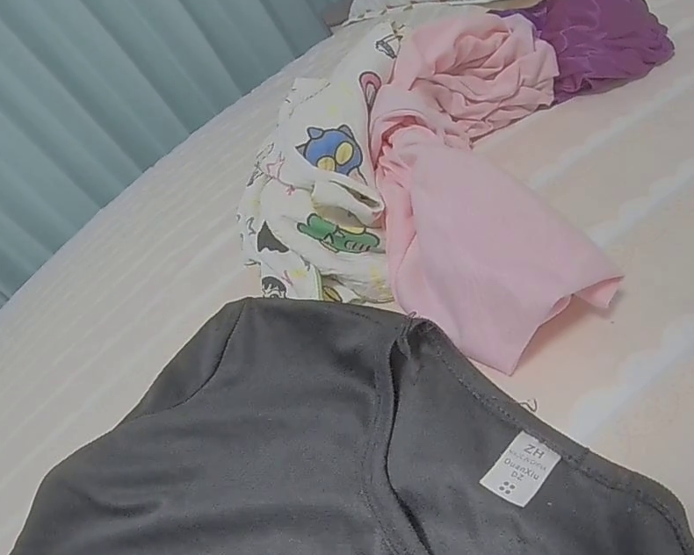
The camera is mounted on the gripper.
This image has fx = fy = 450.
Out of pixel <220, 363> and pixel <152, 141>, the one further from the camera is pixel <152, 141>.
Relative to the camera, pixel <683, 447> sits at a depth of 142 millimeters.
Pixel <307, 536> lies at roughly 175 millimeters from the camera.
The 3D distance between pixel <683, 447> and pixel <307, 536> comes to 162 millimeters.
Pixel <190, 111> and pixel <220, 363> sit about 1317 millimeters from each other.
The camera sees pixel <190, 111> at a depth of 1403 millimeters.
